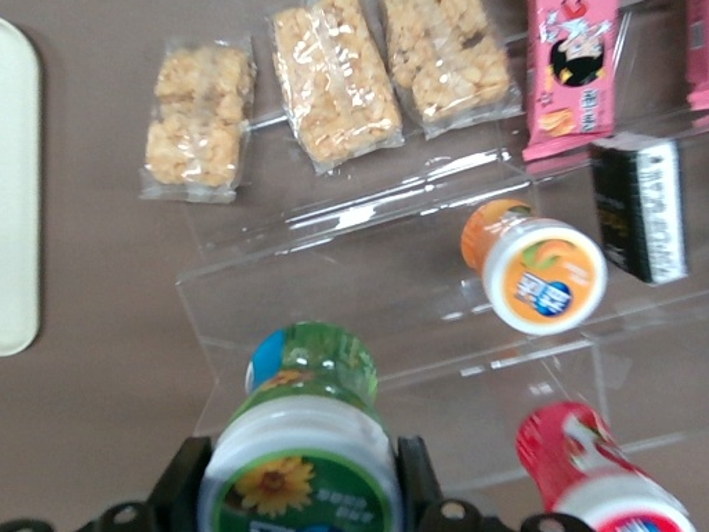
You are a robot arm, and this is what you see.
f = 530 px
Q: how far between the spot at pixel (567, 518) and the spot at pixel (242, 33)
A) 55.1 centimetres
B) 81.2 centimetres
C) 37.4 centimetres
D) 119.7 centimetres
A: C)
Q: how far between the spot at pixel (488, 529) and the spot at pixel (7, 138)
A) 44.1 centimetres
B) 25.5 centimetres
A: A)
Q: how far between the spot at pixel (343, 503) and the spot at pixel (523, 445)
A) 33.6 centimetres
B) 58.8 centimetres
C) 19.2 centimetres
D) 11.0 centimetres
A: C)
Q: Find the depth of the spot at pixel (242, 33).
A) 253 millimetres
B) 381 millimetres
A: B)
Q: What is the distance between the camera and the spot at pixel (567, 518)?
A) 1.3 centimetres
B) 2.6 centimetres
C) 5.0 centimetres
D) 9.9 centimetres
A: D)
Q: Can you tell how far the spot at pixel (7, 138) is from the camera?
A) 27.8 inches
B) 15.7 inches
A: B)
